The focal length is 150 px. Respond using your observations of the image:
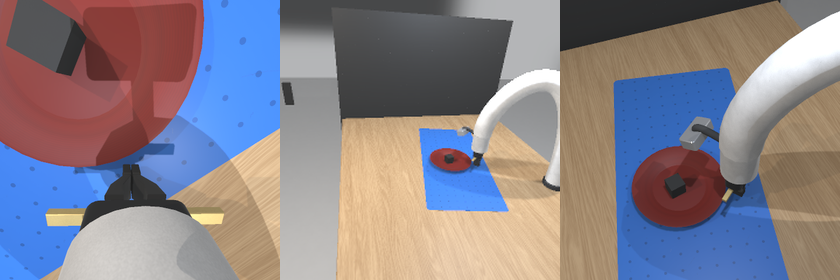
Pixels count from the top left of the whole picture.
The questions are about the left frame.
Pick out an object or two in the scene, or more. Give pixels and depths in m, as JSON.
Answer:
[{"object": "plate", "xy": [102, 88], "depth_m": 0.126}, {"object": "cube", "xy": [46, 36], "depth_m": 0.084}]

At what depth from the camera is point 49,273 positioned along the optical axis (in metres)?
0.20

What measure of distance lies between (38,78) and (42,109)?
26 millimetres

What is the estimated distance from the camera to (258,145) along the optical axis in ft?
0.55

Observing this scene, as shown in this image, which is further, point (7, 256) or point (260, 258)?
point (260, 258)

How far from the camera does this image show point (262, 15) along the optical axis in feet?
0.42

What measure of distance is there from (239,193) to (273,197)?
4.2 centimetres

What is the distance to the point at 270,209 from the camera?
0.20m

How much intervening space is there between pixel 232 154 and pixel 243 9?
0.402 feet

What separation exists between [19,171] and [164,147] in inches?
5.94

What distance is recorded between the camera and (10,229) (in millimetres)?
167

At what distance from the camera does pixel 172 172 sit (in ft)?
0.54

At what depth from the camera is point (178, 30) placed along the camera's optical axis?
112mm

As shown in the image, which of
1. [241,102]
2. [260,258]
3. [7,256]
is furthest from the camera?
[260,258]

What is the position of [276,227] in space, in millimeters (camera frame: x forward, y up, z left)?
(208, -108, -165)

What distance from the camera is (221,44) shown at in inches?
5.17

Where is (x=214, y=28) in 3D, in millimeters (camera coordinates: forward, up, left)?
(127, 87, -57)
